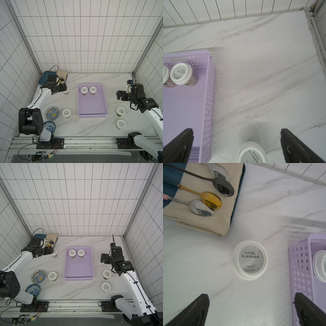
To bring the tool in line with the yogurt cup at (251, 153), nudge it right.
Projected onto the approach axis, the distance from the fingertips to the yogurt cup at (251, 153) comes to 6.0 cm.
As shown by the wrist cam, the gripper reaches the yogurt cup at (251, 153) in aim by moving down.
